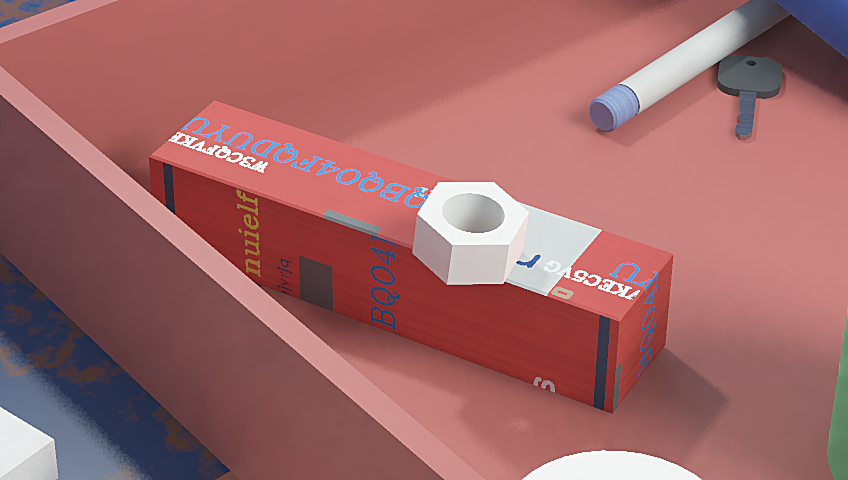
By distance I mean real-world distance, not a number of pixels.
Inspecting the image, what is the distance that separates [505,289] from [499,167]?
0.415 ft

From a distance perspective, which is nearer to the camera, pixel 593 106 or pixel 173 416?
pixel 173 416

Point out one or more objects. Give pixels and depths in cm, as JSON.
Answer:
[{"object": "nut", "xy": [470, 233], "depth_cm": 77.7}]

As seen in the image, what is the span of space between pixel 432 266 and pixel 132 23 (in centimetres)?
16.4

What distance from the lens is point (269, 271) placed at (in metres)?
0.842

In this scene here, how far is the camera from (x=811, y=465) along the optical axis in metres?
0.777

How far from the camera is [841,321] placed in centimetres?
83.7

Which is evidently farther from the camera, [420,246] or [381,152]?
[381,152]

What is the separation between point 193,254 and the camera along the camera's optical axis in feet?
2.442

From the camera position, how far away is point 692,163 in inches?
35.91

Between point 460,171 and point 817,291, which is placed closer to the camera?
point 817,291

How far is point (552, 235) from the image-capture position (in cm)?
80.7

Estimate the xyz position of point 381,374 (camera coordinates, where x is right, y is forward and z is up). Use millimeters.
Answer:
(-14, 811, -45)

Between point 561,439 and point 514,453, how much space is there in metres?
0.017

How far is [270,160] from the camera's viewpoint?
0.840 meters

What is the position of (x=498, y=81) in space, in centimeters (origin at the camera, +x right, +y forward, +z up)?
(2.9, 95.6, 6.3)

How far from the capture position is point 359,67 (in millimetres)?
959

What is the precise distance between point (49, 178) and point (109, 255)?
0.038 metres
